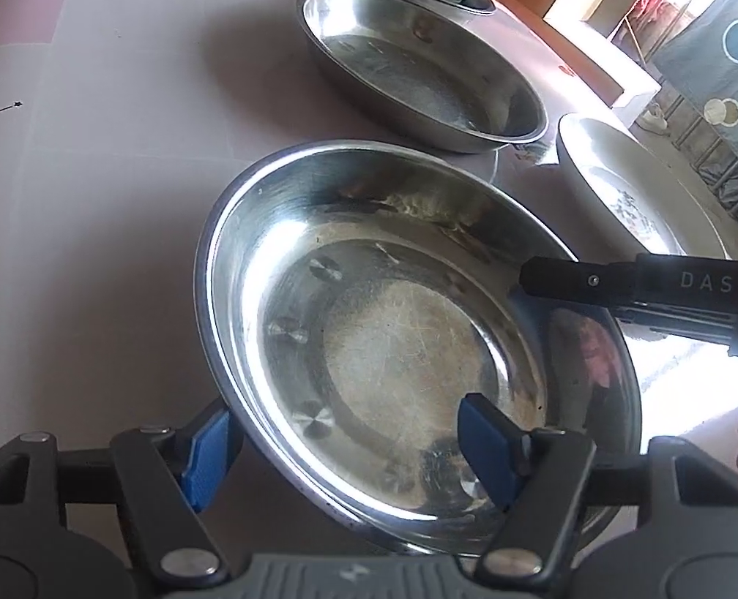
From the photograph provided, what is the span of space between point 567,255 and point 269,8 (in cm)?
30.8

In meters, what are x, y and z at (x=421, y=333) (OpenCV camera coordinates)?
(0.019, 0.013, 0.198)

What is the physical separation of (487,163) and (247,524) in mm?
282

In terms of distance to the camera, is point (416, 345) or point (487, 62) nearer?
point (416, 345)

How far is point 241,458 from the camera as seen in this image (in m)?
0.17

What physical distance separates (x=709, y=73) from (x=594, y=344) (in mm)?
2637

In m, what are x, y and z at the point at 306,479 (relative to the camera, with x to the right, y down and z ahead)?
(-0.014, 0.041, 0.119)

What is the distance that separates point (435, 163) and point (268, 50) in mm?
189

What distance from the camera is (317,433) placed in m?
0.16

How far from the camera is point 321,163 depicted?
191 mm

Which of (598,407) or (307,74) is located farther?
(307,74)

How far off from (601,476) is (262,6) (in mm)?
405

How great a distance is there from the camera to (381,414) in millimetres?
171

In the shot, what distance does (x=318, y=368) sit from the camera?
172mm

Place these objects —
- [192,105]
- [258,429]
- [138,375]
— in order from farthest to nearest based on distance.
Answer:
[192,105] → [138,375] → [258,429]

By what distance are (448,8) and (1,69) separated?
366 millimetres

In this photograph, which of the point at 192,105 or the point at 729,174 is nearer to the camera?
the point at 192,105

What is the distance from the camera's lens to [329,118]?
1.024 feet

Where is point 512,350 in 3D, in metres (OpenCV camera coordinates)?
(0.057, 0.020, 0.211)

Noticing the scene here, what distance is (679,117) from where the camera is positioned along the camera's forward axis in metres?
2.32

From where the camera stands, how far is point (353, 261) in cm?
20.1

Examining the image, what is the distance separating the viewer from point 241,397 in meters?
0.12

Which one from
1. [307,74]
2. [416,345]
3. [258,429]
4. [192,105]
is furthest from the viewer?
[307,74]
